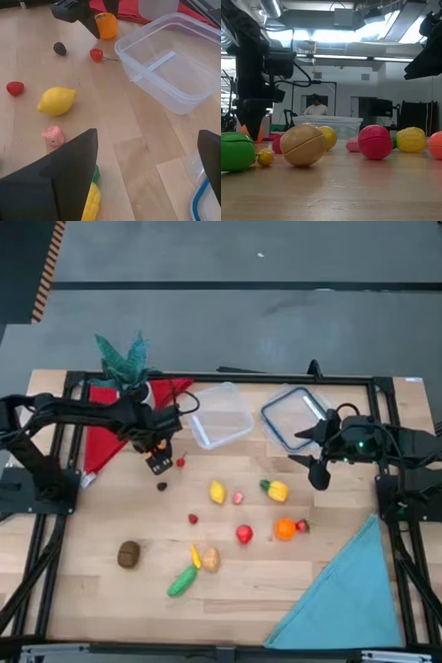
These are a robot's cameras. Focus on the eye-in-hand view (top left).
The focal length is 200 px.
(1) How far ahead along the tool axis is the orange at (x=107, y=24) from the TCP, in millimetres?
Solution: 362mm
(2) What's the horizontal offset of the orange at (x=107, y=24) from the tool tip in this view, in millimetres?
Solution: left: 58mm
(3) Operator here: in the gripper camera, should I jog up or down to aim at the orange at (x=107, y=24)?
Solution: up
